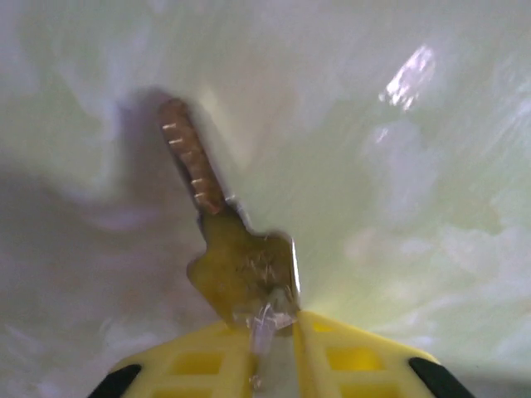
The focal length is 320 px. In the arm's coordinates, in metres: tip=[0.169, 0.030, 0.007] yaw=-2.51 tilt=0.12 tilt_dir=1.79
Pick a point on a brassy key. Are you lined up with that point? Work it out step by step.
Brassy key: at (240, 265)
Spot straight below the gripper: (273, 326)
Error right in the picture ≈ -0.008 m
Error up in the picture ≈ 0.025 m
Picture right, in the arm's axes = (cos(yaw), sin(yaw)) = (cos(-2.51), sin(-2.51)) = (-0.807, -0.590)
Picture up, in the arm's axes = (-sin(yaw), cos(yaw)) = (0.590, -0.807)
Move = error right × picture right + error up × picture up = -0.008 × (-0.807, -0.590) + 0.025 × (0.590, -0.807) = (0.021, -0.015) m
Goal = tip + move = (0.169, 0.030) + (0.021, -0.015) = (0.190, 0.015) m
Length of the move = √(0.021² + (-0.015)²) = 0.026 m
Lined up (within 0.02 m)? 0.026 ≥ 0.02, so no
